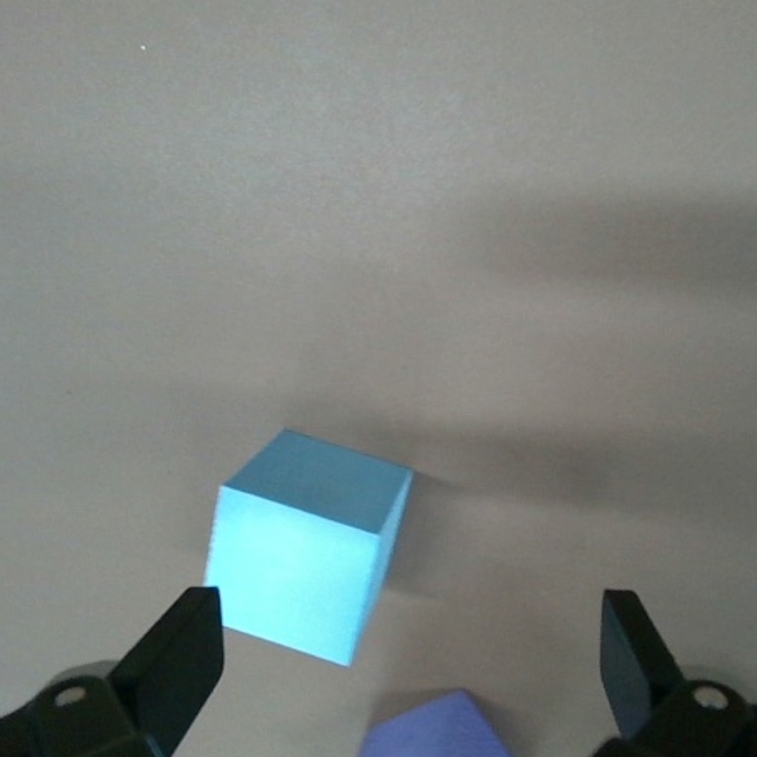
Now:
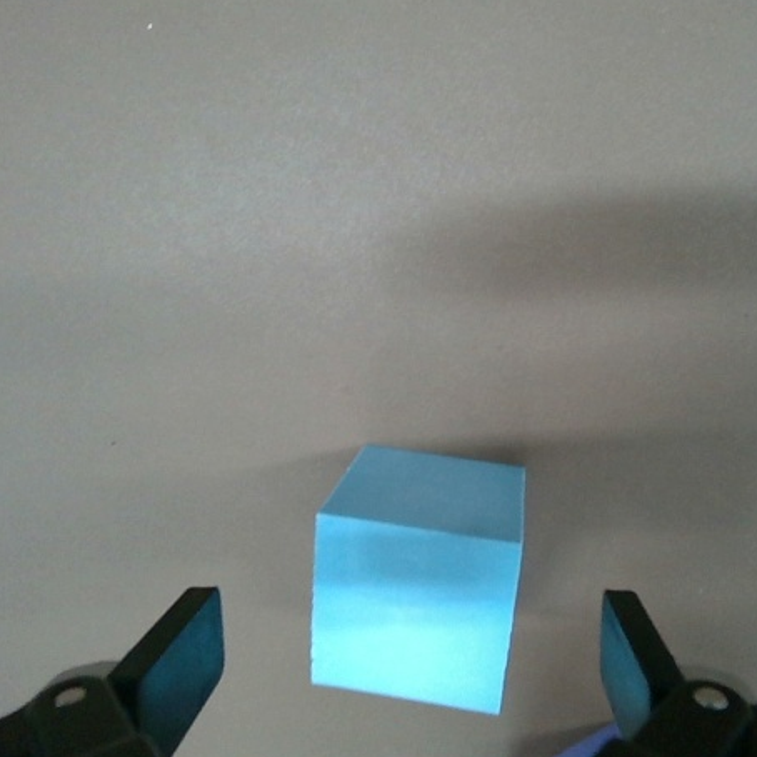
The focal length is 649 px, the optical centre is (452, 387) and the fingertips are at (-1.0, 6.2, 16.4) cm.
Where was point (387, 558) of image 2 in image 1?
[275, 531]
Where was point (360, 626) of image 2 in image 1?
[248, 581]
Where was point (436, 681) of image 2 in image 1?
[302, 633]
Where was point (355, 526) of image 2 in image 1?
[252, 501]
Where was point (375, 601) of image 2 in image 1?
[261, 563]
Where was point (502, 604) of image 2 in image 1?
[356, 580]
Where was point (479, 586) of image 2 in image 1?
[341, 563]
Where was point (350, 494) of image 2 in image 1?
[255, 473]
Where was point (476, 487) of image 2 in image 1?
[363, 480]
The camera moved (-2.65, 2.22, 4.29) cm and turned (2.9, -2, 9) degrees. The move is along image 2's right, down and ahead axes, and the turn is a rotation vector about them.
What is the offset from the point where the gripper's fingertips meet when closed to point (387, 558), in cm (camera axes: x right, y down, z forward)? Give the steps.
In image 1: (275, 531)
Lens distortion: small
Corrected for the turn = (275, 531) rotated by (-2.9, 2, -9) degrees = (324, 589)
Parallax in x = 324 - 387 = -63 px
Pixels from centre = 324 - 452 = -128 px
Depth = (focal length * move right - pixels from centre * move ahead) / parallax = (649 * (-2.65) - (-128) * 4.29) / (-63) = (-1719.85 - (-549.12)) / (-63) = -1170.73 / (-63) = 18.6 cm
Right of the camera = (x - centre x) * depth / focal length = (387 - 452) * 18.6 / 649 = -1.9 cm
Down from the camera = (y - centre y) * depth / focal length = (558 - 387) * 18.6 / 649 = 4.9 cm
From the fingertips = (right, down, depth) - fingertips = (-1.9, 4.9, 18.6) - (-1.0, 6.2, 16.4) = (-0.9, -1.3, 2.2) cm
Would closing now pinch that exact spot? no
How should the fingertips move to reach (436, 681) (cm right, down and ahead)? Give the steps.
In image 1: (302, 633)
Lens distortion: small
Corrected for the turn = (302, 633) rotated by (-2.9, 2, -9) degrees = (366, 689)
Parallax in x = 366 - 436 = -70 px
Pixels from centre = 366 - 452 = -86 px
Depth = (focal length * move right - pixels from centre * move ahead) / parallax = (649 * (-2.65) - (-86) * 4.29) / (-70) = (-1719.85 - (-368.94)) / (-70) = -1350.91 / (-70) = 19.3 cm
Right of the camera = (x - centre x) * depth / focal length = (436 - 452) * 19.3 / 649 = -0.5 cm
Down from the camera = (y - centre y) * depth / focal length = (681 - 387) * 19.3 / 649 = 8.7 cm
From the fingertips = (right, down, depth) - fingertips = (-0.5, 8.7, 19.3) - (-1.0, 6.2, 16.4) = (0.5, 2.5, 2.9) cm
Would closing now pinch that exact spot? no
